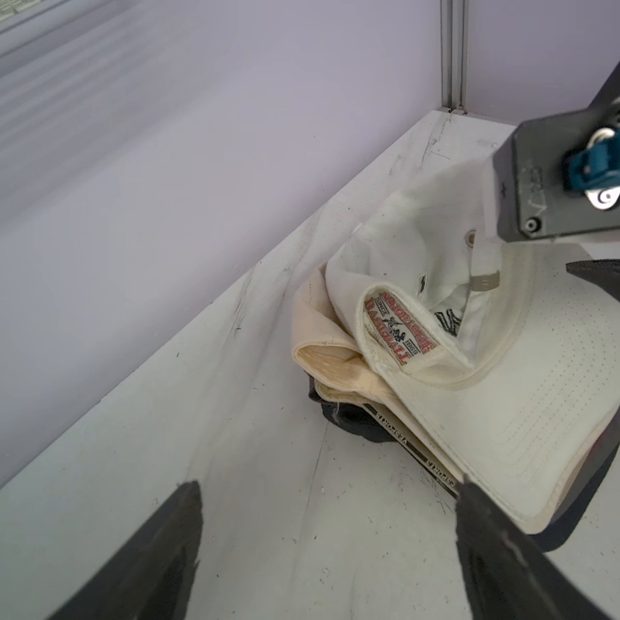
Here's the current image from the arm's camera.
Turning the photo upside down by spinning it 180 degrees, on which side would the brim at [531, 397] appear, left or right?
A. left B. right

A

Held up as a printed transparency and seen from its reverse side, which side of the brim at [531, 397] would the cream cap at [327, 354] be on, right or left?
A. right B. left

A

